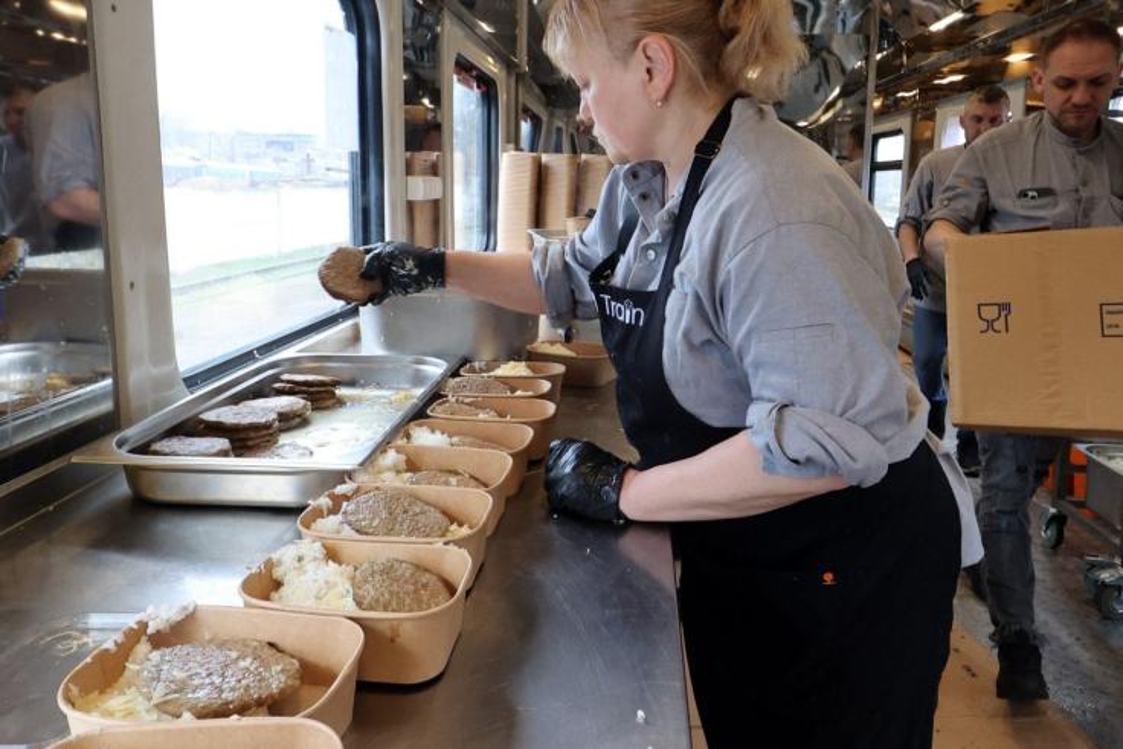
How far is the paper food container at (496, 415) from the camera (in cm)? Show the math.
Edge pixels: (436, 400), (548, 449)
Physical size ≈ 24.9 cm
Apparent size = sqrt((548 - 436)^2 + (449 - 400)^2) = 122 px
Focal length ≈ 860 px
Depth = focal length * physical size / apparent size = 860 * 24.9 / 122 = 175.5 cm
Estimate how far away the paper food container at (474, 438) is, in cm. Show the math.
Edge pixels: (413, 420), (525, 480)
Physical size ≈ 23.2 cm
Apparent size = sqrt((525 - 413)^2 + (480 - 420)^2) = 127 px
Depth = focal length * physical size / apparent size = 860 * 23.2 / 127 = 157.1 cm
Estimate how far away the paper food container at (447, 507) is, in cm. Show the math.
Edge pixels: (317, 498), (493, 531)
Physical size ≈ 25.5 cm
Apparent size = sqrt((493 - 317)^2 + (531 - 498)^2) = 179 px
Depth = focal length * physical size / apparent size = 860 * 25.5 / 179 = 122.5 cm
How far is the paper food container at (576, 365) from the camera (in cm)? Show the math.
Edge pixels: (527, 359), (610, 363)
Physical size ≈ 24.0 cm
Apparent size = sqrt((610 - 527)^2 + (363 - 359)^2) = 83 px
Depth = focal length * physical size / apparent size = 860 * 24.0 / 83 = 248.7 cm
